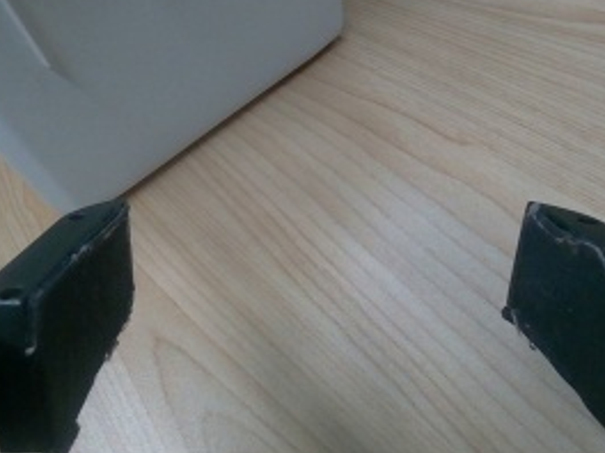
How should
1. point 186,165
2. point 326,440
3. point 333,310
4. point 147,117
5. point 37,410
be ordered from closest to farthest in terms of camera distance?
point 37,410, point 326,440, point 333,310, point 147,117, point 186,165

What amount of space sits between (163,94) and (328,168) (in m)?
0.068

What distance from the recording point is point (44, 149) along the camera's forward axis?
0.524 ft

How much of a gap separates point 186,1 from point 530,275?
13.8cm

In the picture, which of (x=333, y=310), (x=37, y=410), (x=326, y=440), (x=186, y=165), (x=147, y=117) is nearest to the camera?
(x=37, y=410)

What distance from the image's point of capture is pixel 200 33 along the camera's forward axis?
0.578ft

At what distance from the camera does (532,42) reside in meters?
0.214

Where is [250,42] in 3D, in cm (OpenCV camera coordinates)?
(-2.1, -7.4, 19.5)

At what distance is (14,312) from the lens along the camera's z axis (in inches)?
2.44

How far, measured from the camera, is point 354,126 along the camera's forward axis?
0.202 meters

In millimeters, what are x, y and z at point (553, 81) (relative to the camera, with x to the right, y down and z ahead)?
(98, -57, 198)

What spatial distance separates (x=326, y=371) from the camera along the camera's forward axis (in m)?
0.146

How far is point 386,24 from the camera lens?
239mm

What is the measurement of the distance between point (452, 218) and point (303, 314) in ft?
0.194

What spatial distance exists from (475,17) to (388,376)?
17.4cm

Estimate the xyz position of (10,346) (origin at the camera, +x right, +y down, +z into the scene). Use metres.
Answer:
(-0.038, 0.016, 0.063)

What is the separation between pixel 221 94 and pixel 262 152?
0.029 meters

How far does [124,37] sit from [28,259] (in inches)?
4.29

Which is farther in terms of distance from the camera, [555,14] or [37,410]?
[555,14]

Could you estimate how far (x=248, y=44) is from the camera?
0.640 ft

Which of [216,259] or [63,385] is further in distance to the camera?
[216,259]

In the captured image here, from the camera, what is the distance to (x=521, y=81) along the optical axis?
0.201 meters
